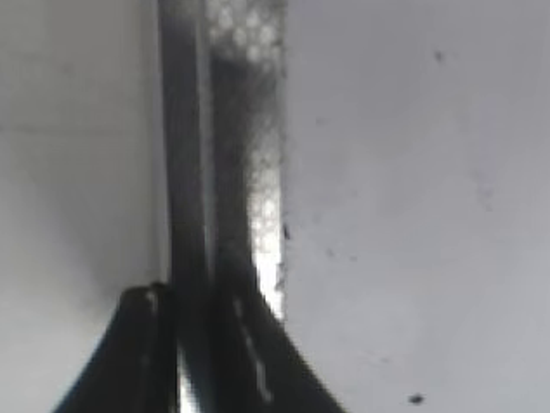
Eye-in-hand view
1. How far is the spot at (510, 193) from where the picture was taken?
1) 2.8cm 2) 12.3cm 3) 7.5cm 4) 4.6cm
2)
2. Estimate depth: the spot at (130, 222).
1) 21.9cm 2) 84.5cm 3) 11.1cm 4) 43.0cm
3)
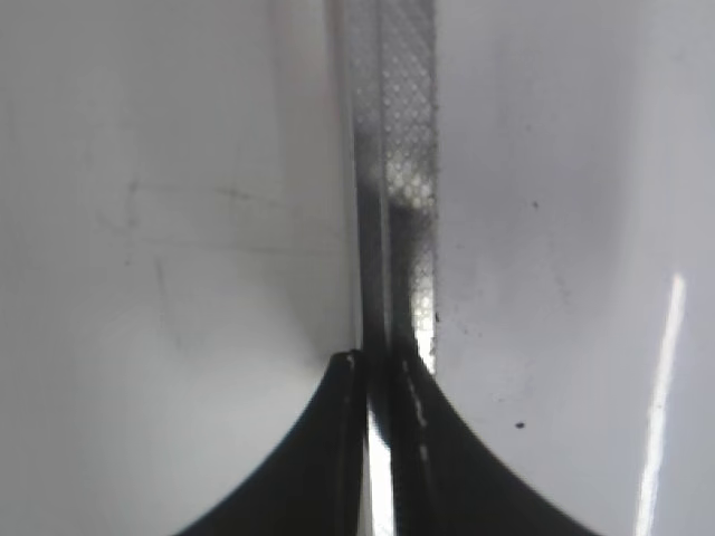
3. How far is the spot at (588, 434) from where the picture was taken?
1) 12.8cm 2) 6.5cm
1)
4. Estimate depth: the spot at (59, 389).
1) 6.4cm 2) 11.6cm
2)
